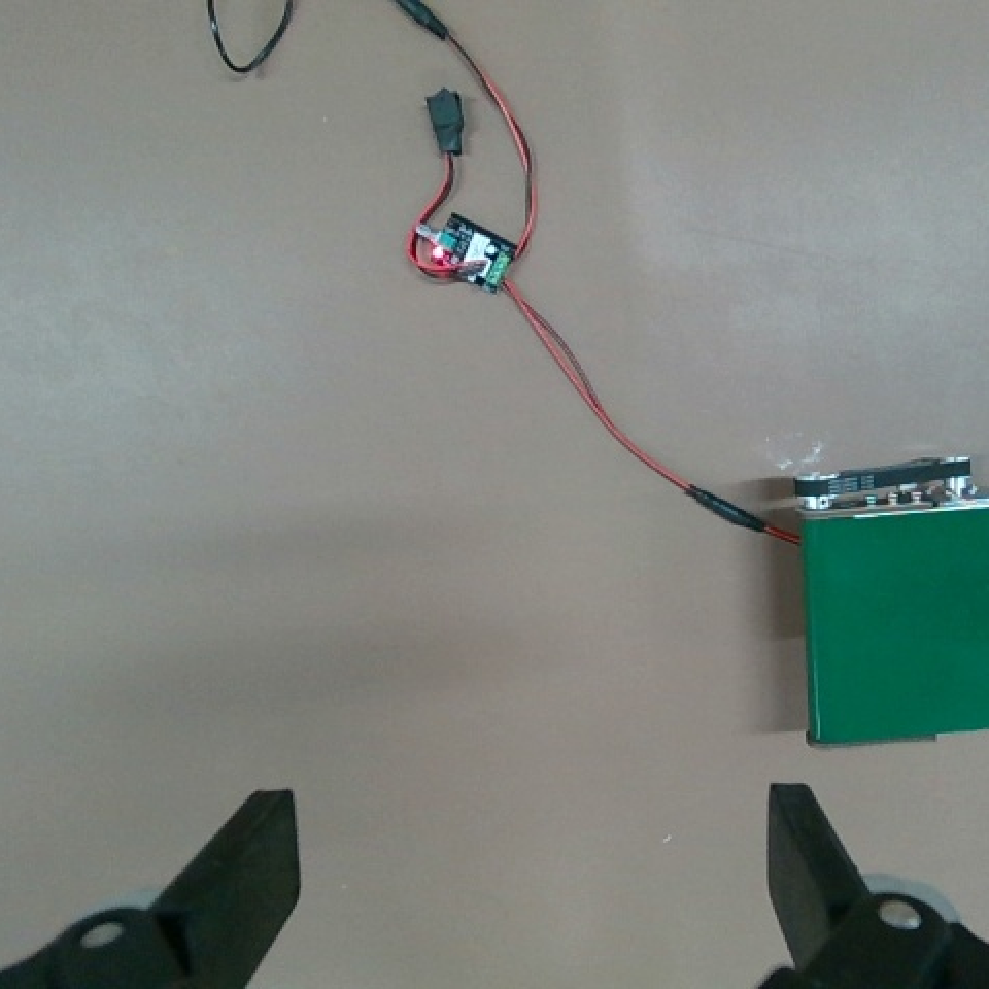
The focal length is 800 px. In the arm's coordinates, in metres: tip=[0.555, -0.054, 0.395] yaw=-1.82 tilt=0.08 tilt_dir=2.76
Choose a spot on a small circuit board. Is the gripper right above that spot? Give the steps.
Small circuit board: pixel (464, 242)
Where the gripper would land: (579, 495)
Gap right in the picture ≈ -0.071 m
Gap up in the picture ≈ 0.172 m
Picture right, in the arm's axes = (cos(yaw), sin(yaw)) = (cos(-1.82), sin(-1.82)) = (-0.247, -0.969)
Picture up, in the arm's axes = (-sin(yaw), cos(yaw)) = (0.969, -0.247)
Move = gap right × picture right + gap up × picture up = -0.071 × (-0.247, -0.969) + 0.172 × (0.969, -0.247) = (0.184, 0.026) m
New position = tip + move = (0.555, -0.054) + (0.184, 0.026) = (0.739, -0.028) m
Length of the move = √(0.184² + 0.026²) = 0.186 m
Lined up (within 0.02 m)? 0.186 ≥ 0.02, so no
